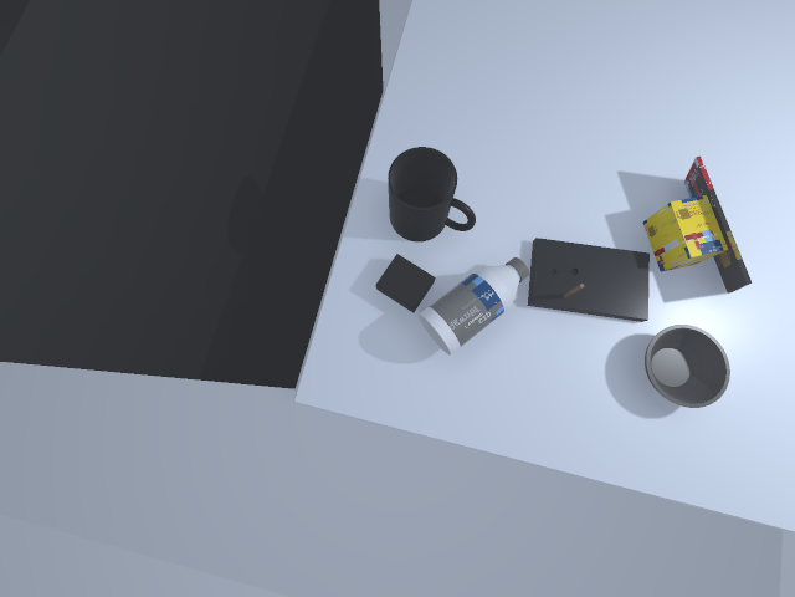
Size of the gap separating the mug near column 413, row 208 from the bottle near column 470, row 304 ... 4.9 centimeters
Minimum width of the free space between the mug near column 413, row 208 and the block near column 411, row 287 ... 3.1 centimeters
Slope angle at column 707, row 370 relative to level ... 55°
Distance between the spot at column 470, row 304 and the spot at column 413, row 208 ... 12.9 centimeters
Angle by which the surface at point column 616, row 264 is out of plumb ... 90°
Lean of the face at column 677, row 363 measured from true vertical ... 90°
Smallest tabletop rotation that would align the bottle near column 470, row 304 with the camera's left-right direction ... 38°
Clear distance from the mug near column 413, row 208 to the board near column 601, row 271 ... 9.4 centimeters
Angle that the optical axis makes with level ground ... 77°
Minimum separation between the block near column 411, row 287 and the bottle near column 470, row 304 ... 1.0 centimeters
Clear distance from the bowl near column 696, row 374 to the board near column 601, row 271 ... 2.3 centimeters
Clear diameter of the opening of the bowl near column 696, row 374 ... 9.0 centimeters
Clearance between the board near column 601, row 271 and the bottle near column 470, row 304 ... 1.4 centimeters
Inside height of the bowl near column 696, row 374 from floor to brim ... 3.4 centimeters
